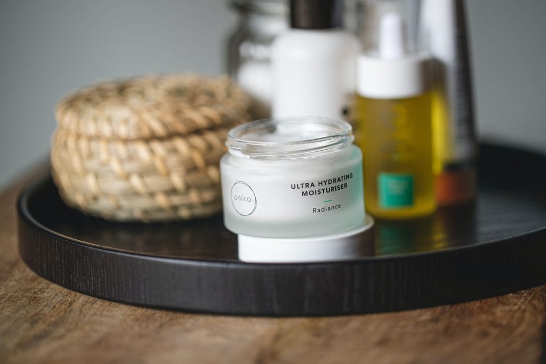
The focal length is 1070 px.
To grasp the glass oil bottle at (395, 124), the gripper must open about 3.8 cm.
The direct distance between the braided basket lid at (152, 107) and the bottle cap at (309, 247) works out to 12.9 cm.
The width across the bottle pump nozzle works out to 1.3 cm.
